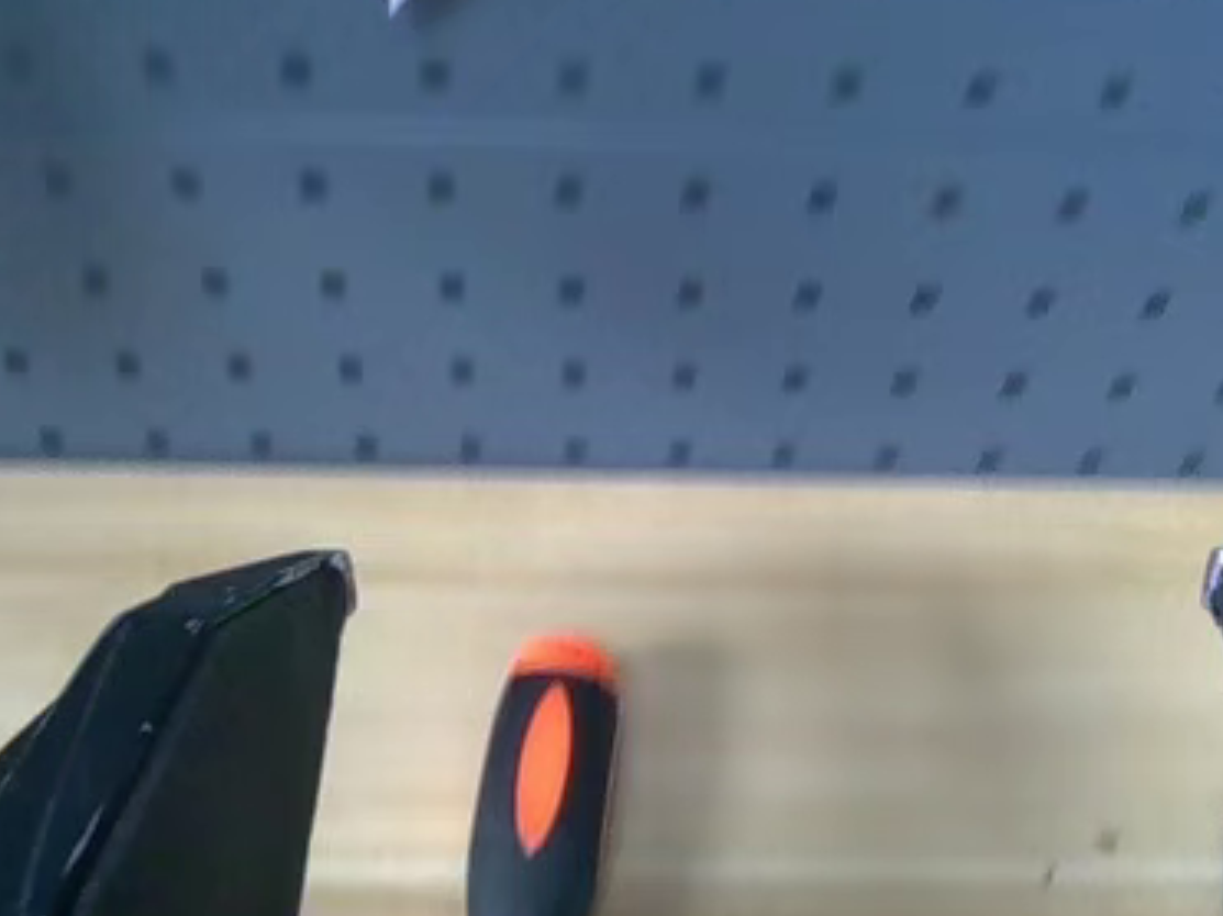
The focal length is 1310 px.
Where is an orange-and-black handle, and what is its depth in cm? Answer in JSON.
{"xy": [535, 855], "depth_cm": 23.4}
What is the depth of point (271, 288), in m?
0.28
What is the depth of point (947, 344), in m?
0.30
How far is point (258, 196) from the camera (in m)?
0.26
